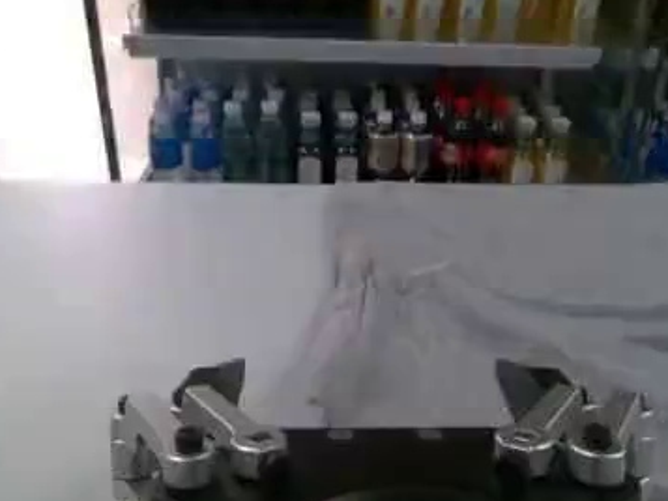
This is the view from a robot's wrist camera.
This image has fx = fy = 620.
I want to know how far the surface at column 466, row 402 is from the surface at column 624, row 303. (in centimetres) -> Approximately 12.7 cm.
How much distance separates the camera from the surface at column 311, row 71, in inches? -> Approximately 54.4 in.
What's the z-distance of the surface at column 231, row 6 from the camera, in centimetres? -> Approximately 111.3 cm.
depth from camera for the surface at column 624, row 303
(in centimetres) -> Approximately 34.1 cm.
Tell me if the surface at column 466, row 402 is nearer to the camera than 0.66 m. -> Yes.
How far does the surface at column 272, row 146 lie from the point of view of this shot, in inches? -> Approximately 48.6 in.
